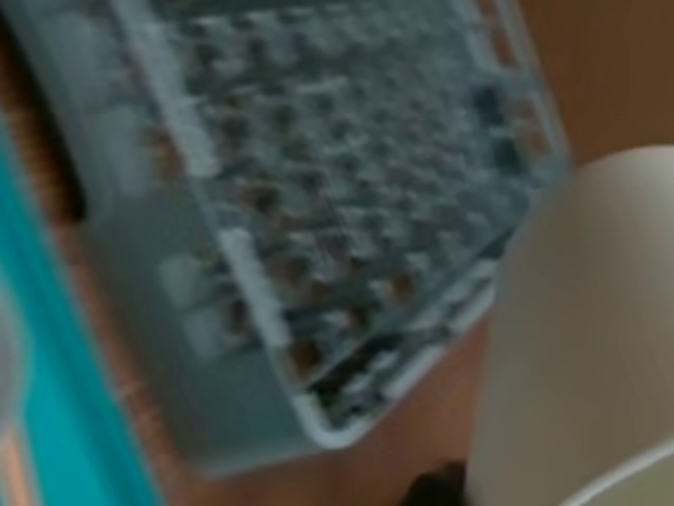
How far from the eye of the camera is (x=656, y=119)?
853 mm

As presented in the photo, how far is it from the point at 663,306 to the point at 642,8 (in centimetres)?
86.1

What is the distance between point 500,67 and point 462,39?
0.049 m

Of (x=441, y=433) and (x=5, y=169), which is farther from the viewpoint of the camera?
(x=441, y=433)

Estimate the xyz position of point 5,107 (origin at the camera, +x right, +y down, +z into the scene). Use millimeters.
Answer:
(-176, -79, 448)

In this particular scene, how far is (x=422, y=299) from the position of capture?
2.086ft

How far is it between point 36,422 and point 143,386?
66 mm

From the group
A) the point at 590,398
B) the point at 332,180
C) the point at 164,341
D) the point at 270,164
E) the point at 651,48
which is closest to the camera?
the point at 590,398

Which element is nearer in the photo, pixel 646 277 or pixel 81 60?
pixel 646 277

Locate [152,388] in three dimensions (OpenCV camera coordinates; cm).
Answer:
(-10.3, 7.8, 46.9)

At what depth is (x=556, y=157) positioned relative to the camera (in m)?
0.781

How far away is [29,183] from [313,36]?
0.267m

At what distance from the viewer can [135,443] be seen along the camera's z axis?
0.459 m

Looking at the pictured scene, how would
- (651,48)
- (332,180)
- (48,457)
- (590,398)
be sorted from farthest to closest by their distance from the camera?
(651,48) → (332,180) → (48,457) → (590,398)

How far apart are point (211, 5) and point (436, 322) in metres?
0.277

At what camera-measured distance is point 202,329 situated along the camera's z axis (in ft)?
1.428

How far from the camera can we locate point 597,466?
6.1cm

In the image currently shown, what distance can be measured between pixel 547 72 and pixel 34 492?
0.732 metres

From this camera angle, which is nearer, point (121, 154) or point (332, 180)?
point (121, 154)

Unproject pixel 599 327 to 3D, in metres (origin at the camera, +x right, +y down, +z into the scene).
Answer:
(0.028, 0.008, 0.079)

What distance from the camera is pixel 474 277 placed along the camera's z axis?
0.646 m

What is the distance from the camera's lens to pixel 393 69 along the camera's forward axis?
0.701m

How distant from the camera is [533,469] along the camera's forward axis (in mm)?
69
